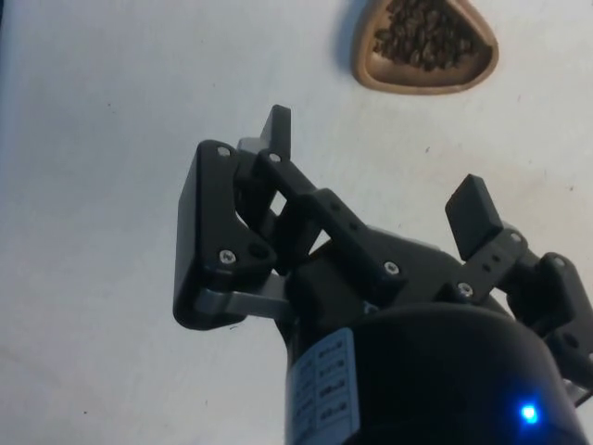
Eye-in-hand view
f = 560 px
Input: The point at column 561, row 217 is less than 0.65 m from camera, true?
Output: Yes
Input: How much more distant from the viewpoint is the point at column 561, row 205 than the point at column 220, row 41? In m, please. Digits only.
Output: 0.096
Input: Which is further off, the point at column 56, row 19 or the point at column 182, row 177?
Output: point at column 182, row 177
